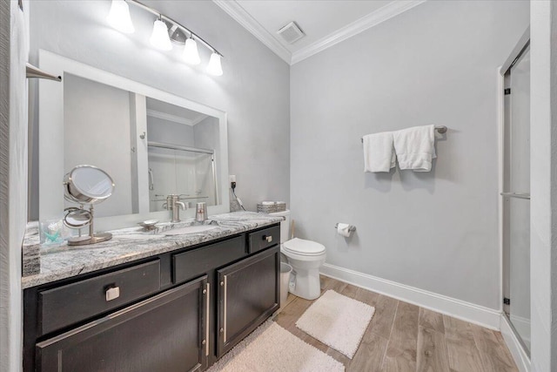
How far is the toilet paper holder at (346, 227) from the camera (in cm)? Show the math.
Endpoints: (335, 225), (356, 229)
Actual span: about 22.0 cm
Span in the image = sqrt((356 - 335)^2 + (229 - 225)^2) = 21 px
Focal length: about 200 px
Depth = focal length * actual span / span in the image = 200 * 22.0 / 21 = 209.5 cm
